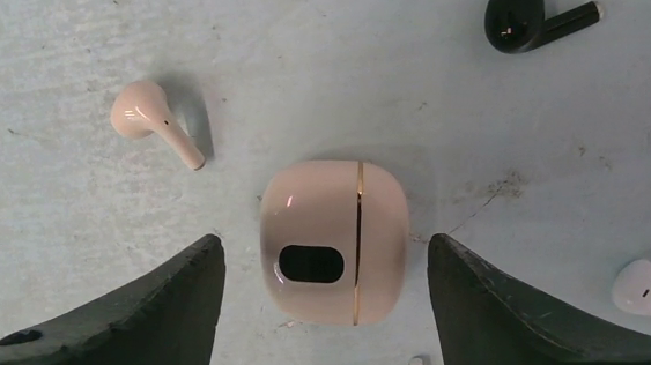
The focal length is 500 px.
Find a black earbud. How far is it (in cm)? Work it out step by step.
Position in the image: (520, 29)
Edge pixels: (485, 19), (599, 19)
Size in the image = 599 - 485 = 114 px
Actual size ≈ 3.2 cm
Depth = focal length × actual size / size in the image = 500 × 3.2 / 114 = 14.0 cm
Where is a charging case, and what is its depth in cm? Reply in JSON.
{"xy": [333, 206], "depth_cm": 13.9}
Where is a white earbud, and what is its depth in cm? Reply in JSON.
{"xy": [643, 285], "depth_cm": 15.9}
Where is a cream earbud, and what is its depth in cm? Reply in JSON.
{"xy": [142, 116], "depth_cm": 14.1}
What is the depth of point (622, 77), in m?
0.143
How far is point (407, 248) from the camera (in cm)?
15.1
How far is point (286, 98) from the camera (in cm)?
15.0
